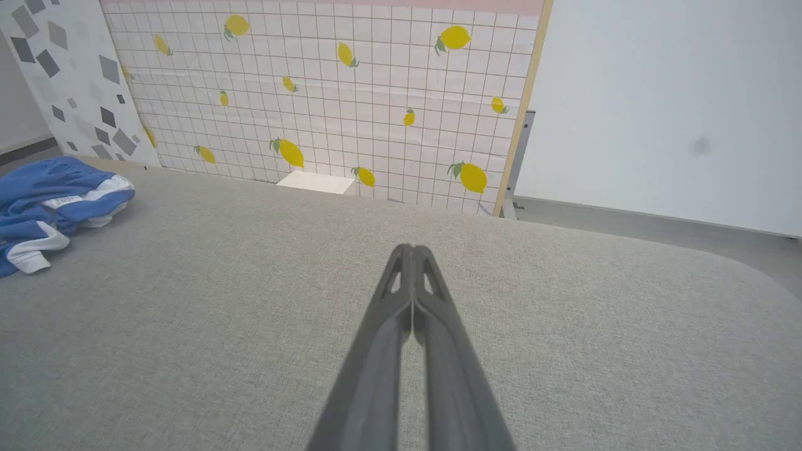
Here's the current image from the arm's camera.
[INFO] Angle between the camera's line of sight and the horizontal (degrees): 33
